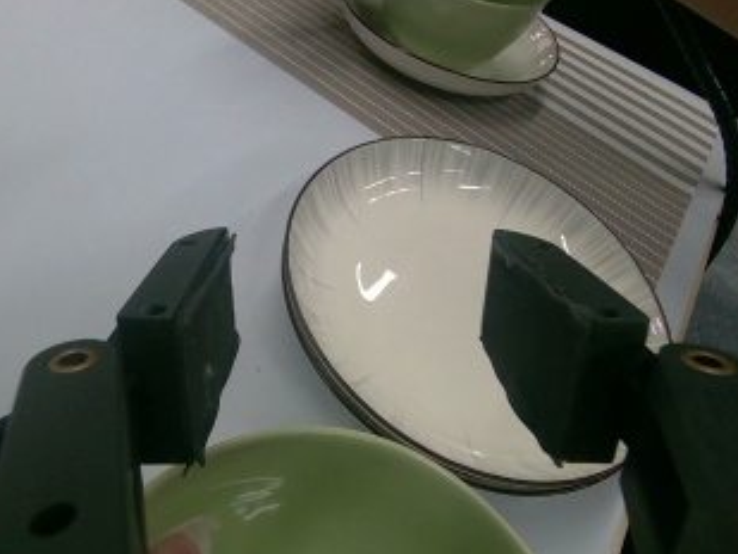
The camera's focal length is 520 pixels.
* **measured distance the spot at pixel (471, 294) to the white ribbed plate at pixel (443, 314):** 2 centimeters.
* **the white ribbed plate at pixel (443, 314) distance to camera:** 25 centimeters.
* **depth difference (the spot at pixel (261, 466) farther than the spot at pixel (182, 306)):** 5 centimeters.
